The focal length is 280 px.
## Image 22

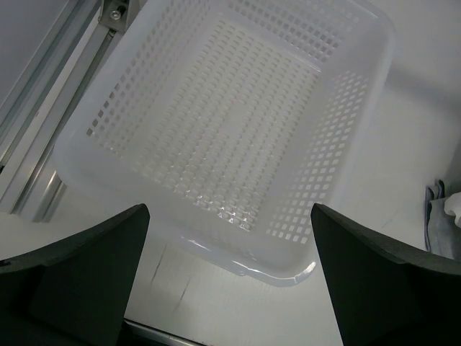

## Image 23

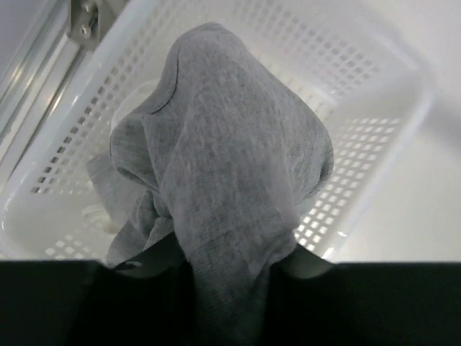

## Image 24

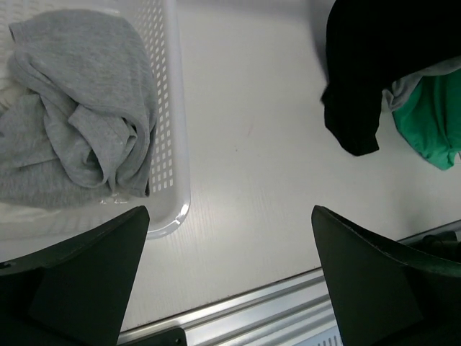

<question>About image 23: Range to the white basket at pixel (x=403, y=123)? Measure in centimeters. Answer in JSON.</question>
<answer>{"answer_cm": 25.5}</answer>
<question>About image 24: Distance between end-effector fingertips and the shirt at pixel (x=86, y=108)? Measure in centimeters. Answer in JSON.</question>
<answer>{"answer_cm": 19.4}</answer>
